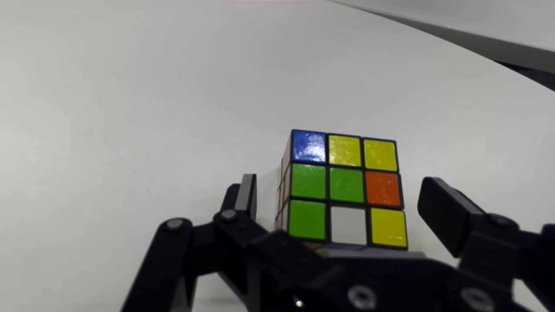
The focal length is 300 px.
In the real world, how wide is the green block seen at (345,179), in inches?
0.6 inches
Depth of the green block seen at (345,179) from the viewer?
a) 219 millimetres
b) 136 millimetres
b)
